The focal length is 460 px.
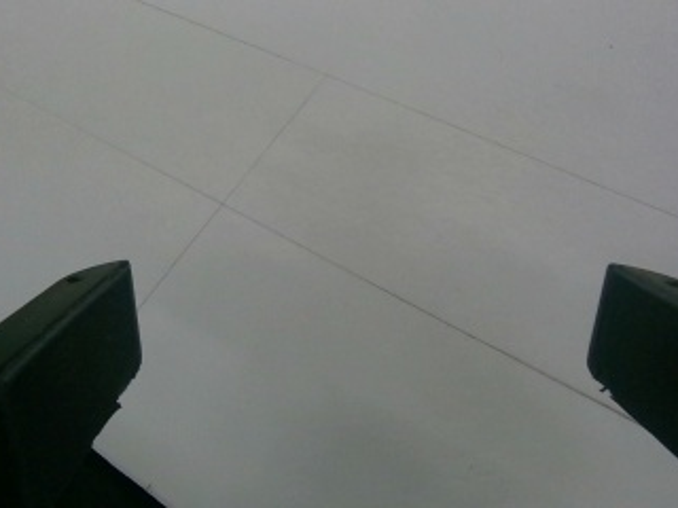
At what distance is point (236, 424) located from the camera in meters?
0.17

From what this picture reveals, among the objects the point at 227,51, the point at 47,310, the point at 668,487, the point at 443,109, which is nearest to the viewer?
the point at 47,310

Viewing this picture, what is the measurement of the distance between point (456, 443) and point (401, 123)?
0.15m

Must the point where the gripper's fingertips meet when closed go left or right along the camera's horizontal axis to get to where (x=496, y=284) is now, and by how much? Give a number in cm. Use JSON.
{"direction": "right", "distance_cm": 6.1}

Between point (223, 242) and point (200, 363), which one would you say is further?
point (223, 242)

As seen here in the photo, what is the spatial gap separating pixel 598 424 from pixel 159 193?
204 mm

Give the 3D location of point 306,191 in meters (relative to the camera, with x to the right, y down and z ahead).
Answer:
(-0.016, -0.029, 0.213)

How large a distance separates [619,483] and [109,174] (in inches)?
9.68

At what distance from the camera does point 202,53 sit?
254mm

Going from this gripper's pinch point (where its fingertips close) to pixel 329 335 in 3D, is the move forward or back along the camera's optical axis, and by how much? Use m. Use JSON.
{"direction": "forward", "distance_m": 0.071}

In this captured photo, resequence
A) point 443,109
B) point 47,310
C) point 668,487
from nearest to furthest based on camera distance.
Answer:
point 47,310 → point 668,487 → point 443,109

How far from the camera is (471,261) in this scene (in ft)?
0.65

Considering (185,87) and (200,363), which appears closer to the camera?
(200,363)

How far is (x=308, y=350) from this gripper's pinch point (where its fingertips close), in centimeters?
7.7

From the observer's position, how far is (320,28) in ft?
0.85

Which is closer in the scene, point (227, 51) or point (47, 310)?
point (47, 310)

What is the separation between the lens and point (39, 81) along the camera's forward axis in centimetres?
24.7

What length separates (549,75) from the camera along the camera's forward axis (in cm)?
24.1

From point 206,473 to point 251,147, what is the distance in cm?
14.5

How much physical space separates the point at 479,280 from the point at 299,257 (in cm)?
7.6

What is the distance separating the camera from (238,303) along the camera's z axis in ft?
0.62

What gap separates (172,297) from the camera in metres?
0.19

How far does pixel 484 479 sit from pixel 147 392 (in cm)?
12.8

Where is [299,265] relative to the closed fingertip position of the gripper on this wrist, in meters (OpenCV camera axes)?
(-0.021, -0.001, 0.084)

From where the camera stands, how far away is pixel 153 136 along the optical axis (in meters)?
0.23

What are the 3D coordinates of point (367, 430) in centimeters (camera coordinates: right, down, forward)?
(1.0, 6.5, 16.9)

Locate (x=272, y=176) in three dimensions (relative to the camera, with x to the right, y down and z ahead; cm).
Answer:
(-3.2, -3.7, 21.7)
